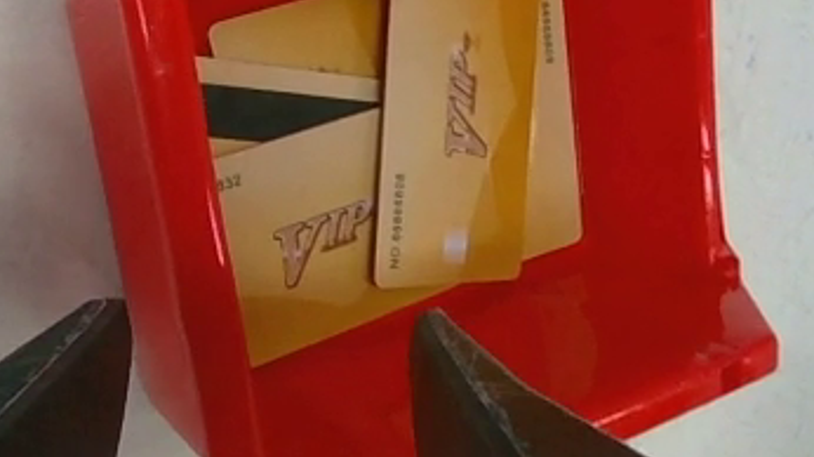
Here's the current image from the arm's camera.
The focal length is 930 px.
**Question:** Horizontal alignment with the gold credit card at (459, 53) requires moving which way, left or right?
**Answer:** right

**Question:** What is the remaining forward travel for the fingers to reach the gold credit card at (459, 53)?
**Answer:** roughly 10.7cm

